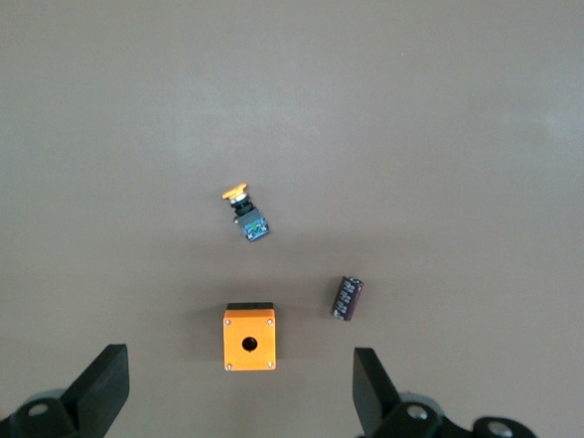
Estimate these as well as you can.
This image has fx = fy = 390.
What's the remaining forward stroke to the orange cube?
36.5 cm.
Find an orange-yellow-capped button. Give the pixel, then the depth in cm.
<247, 214>, 54.9 cm
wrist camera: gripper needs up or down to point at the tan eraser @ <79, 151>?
No tan eraser in view, so I can't say.
